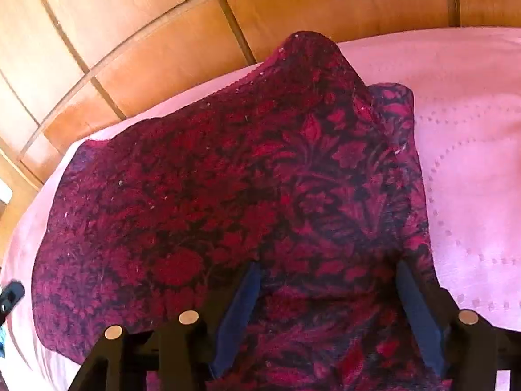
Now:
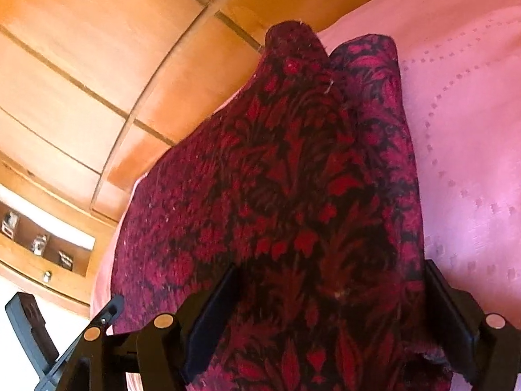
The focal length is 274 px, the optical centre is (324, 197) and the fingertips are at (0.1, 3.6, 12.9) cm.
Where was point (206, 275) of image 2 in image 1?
[225, 282]
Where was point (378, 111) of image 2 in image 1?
[405, 156]
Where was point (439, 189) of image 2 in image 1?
[438, 235]
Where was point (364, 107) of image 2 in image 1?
[395, 151]
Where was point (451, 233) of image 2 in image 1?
[446, 271]
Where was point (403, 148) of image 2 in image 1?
[422, 195]
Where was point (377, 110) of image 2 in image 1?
[404, 155]
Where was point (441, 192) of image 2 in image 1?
[439, 238]
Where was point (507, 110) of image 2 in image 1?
[495, 183]
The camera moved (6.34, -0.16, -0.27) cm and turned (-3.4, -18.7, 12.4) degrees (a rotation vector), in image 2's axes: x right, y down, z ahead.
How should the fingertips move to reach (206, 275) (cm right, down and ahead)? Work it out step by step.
Same point in image 1: (225, 282)
Lens distortion: significant, but it mostly cancels in the depth
With the camera's turn undone = (225, 282) rotated by (3.4, 18.7, -12.4) degrees = (336, 269)
Shift in x = 336 - 206 = 130 px
Pixels from centre = 336 - 324 = 12 px
Depth = (focal length * move right - pixels from centre * move ahead) / shift = (274 * 6.34 - 12 * (-0.27)) / 130 = (1737.16 - (-3.24)) / 130 = 1740.4 / 130 = 13.4 cm
Right of the camera ~ -6.4 cm
Down from the camera ~ 4.2 cm
Offset = (right, down, depth) - fingertips = (-6.4, 4.2, 13.4) - (0.1, 3.6, 12.9) = (-6.5, 0.6, 0.5) cm
Between the fingers? no
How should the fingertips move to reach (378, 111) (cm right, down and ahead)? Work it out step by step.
Same point in image 1: (405, 156)
Lens distortion: small
With the camera's turn undone = (405, 156) rotated by (3.4, 18.7, -12.4) degrees = (503, 101)
Shift in x = 503 - 378 = 125 px
Pixels from centre = 503 - 324 = 179 px
Depth = (focal length * move right - pixels from centre * move ahead) / shift = (274 * 6.34 - 179 * (-0.27)) / 125 = (1737.16 - (-48.33)) / 125 = 1785.49 / 125 = 14.3 cm
Right of the camera ~ 2.9 cm
Down from the camera ~ -4.7 cm
Offset = (right, down, depth) - fingertips = (2.9, -4.7, 14.3) - (0.1, 3.6, 12.9) = (2.8, -8.3, 1.4) cm
Between the fingers? no
